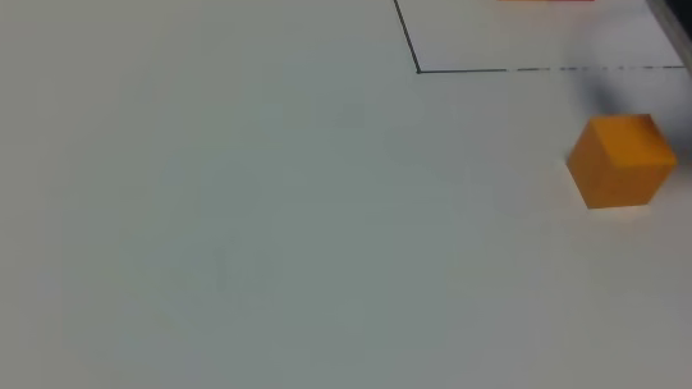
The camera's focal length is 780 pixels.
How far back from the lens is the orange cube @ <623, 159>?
About 37.0 cm
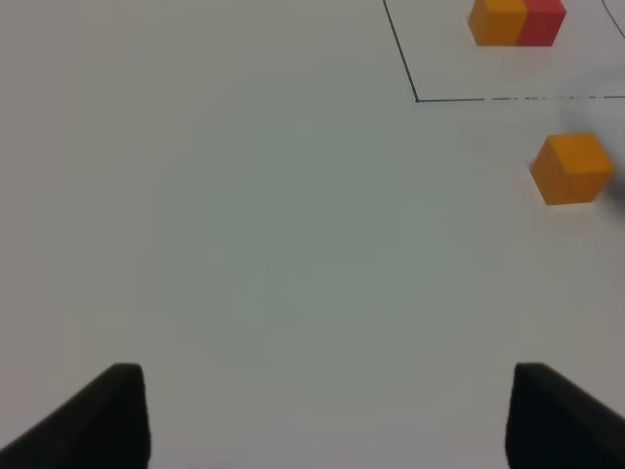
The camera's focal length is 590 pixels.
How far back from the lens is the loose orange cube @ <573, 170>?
About 36.9 cm
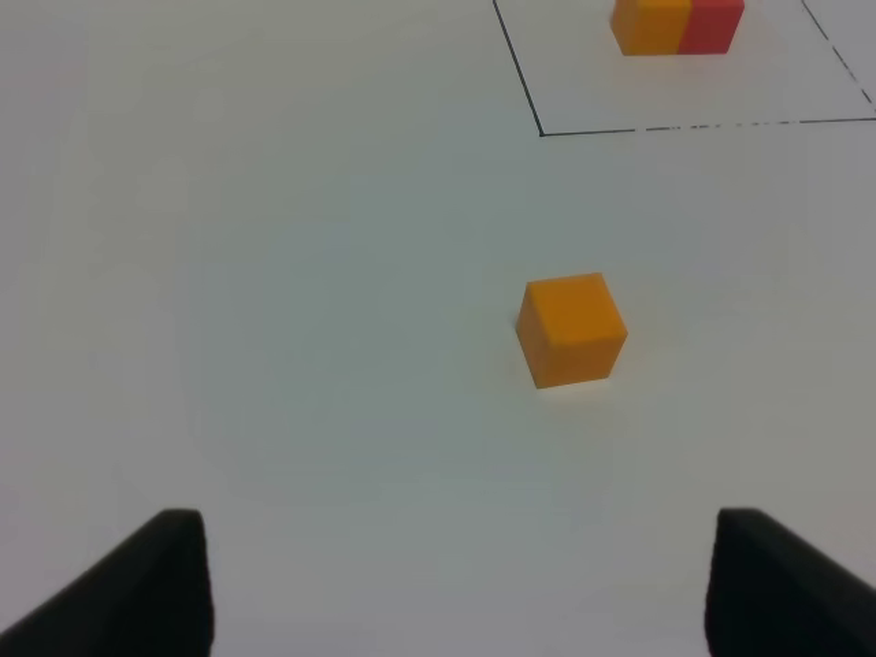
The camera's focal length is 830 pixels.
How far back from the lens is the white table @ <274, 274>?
About 37.8 cm
